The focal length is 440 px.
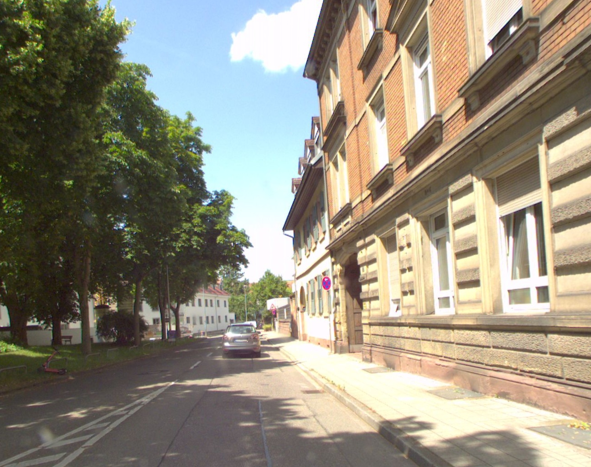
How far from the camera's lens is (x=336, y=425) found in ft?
20.7

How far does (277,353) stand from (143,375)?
969 centimetres

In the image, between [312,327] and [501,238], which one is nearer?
[501,238]

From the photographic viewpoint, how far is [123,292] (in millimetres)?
40405

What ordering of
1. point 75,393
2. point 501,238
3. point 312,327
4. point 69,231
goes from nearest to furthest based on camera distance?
1. point 501,238
2. point 75,393
3. point 69,231
4. point 312,327

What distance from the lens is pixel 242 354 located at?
18.3 meters

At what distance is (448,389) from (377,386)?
4.75ft

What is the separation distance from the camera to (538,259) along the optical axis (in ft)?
22.3

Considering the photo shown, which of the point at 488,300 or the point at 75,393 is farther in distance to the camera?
the point at 75,393

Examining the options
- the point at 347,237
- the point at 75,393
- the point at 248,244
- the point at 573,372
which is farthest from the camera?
the point at 248,244

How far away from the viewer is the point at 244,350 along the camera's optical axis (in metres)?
18.2

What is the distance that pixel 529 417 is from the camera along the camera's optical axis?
5750 mm

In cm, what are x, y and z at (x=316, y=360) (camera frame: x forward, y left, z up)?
(1646, -78, -475)

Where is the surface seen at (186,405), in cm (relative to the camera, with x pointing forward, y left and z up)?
(783, 209, -320)

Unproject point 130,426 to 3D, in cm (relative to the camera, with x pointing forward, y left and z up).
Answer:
(619, 255, -290)

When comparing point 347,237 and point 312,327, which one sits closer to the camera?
point 347,237

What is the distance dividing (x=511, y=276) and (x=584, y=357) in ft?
7.18

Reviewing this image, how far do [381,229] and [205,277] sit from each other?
37.1m

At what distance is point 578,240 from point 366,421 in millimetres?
3531

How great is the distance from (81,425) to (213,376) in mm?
6305

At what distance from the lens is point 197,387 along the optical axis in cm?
1021

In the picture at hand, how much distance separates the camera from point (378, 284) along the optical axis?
12.9 m

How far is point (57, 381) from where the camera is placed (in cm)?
1376
